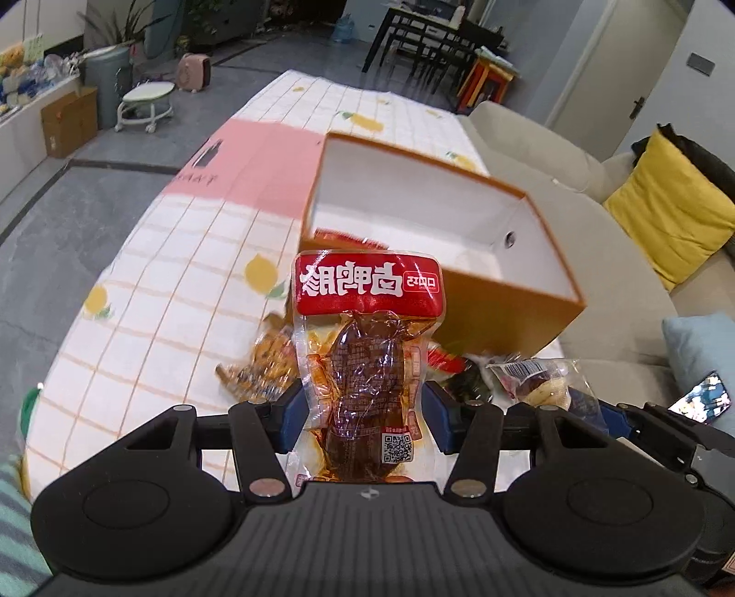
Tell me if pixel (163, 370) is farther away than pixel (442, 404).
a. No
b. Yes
b
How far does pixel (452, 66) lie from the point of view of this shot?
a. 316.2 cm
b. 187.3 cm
a
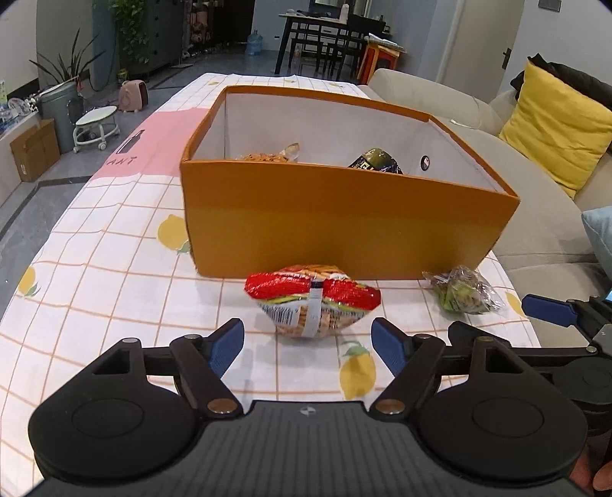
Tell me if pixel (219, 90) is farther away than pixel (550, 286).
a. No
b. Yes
b
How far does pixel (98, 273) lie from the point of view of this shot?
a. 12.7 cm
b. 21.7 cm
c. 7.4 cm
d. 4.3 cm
b
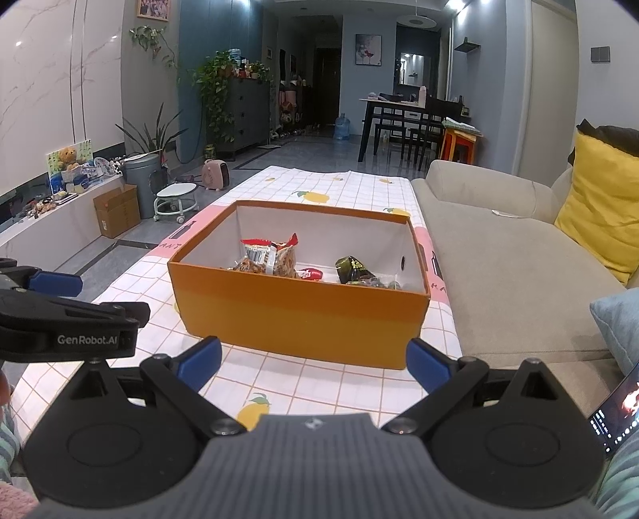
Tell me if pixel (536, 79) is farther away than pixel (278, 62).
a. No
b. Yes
a
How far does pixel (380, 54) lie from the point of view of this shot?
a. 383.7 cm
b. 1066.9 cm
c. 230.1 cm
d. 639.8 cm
a
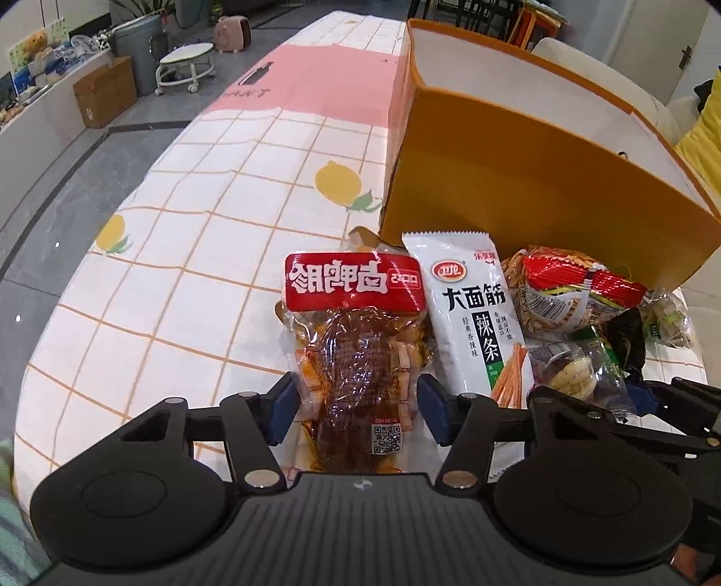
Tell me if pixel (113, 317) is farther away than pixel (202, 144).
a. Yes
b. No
b
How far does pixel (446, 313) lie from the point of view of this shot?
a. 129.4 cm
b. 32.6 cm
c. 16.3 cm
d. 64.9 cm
c
